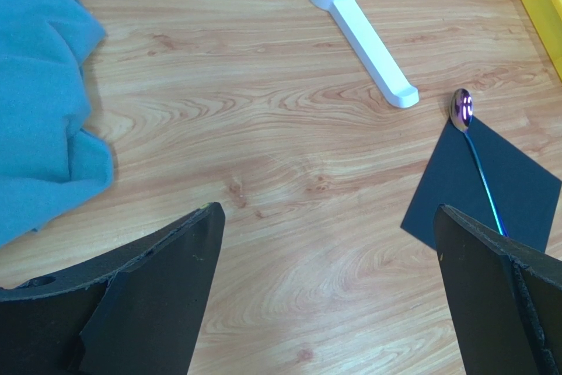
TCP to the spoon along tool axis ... 29.0 cm
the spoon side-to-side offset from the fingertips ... right by 16.9 cm
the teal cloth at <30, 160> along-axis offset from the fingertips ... 10.8 cm
